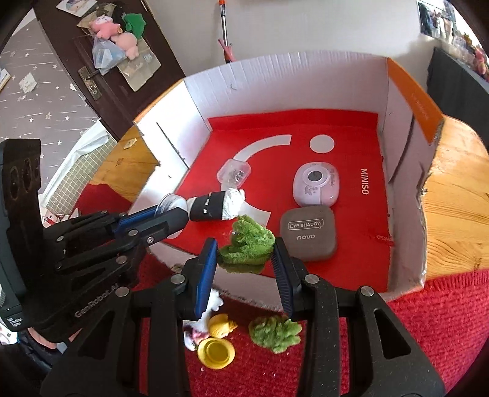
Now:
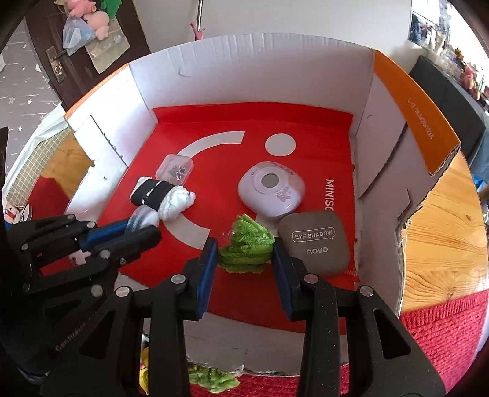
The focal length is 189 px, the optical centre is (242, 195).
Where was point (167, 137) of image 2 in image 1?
[222, 142]
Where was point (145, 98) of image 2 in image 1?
[200, 110]
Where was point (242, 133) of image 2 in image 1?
[289, 136]
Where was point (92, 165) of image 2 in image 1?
[158, 164]
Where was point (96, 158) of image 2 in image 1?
[161, 159]
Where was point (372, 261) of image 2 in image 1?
[402, 229]
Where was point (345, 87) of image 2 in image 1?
[368, 92]
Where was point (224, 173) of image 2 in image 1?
[278, 168]
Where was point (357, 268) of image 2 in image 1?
[391, 236]
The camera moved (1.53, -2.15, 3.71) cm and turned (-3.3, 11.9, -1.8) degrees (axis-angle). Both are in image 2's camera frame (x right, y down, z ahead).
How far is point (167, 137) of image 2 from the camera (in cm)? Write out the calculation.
Match in image 1: (222, 142)
Lens distortion: too large to triangulate
Depth ≈ 22.6 cm
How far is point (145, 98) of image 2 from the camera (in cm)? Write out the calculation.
Match in image 1: (200, 110)
Lens distortion: too large to triangulate
Depth ≈ 21.0 cm
